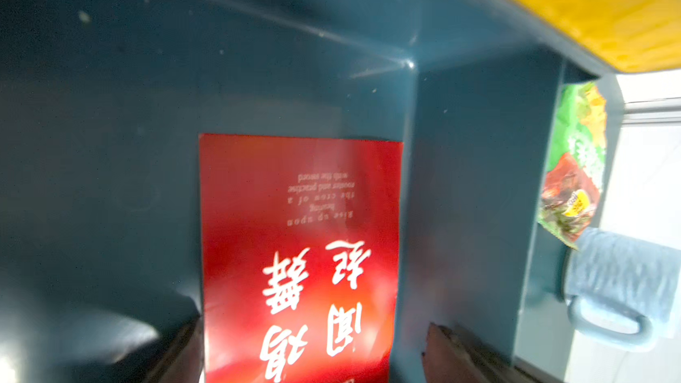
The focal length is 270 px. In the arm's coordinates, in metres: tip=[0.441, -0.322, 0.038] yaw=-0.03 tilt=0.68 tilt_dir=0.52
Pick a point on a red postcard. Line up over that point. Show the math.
Red postcard: pixel (299, 265)
Going straight down, the gripper lands at: (294, 320)
Error right in the image ≈ 0.001 m
Error up in the image ≈ 0.021 m
Image right, in the arm's axes = (cos(yaw), sin(yaw)) = (cos(-0.03), sin(-0.03)) = (1.000, -0.030)
Image up, in the arm's axes = (-sin(yaw), cos(yaw)) = (0.030, 1.000)
Move = error right × image right + error up × image up = 0.001 × (1.000, -0.030) + 0.021 × (0.030, 1.000) = (0.002, 0.021) m
Target = tip + move = (0.441, -0.322) + (0.002, 0.021) = (0.443, -0.301) m
Length of the move = √(0.002² + 0.021²) = 0.021 m
Lined up before the move (within 0.02 m)? 0.021 ≥ 0.02, so no
